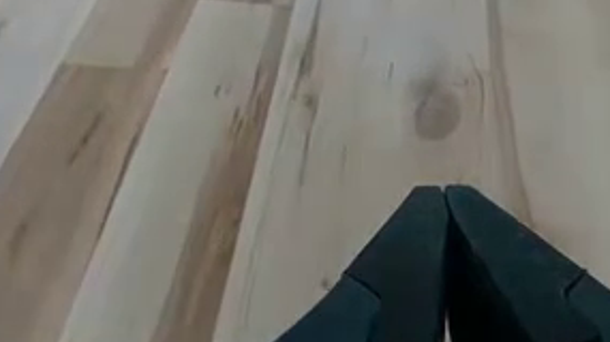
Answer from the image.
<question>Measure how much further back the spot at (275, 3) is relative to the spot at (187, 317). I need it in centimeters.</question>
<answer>The offset in depth of the spot at (275, 3) relative to the spot at (187, 317) is 9.5 cm.</answer>
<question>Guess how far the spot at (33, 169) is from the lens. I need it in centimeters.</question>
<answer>Relative to the camera, the spot at (33, 169) sits at a depth of 25.5 cm.</answer>
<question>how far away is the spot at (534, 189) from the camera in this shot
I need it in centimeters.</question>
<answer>The spot at (534, 189) has a depth from the camera of 24.4 cm.</answer>
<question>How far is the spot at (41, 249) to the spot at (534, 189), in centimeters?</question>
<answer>The spot at (41, 249) and the spot at (534, 189) sit about 16.6 cm from each other.</answer>
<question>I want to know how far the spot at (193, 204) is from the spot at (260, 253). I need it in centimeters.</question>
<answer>The 3D distance between the spot at (193, 204) and the spot at (260, 253) comes to 3.1 cm.</answer>
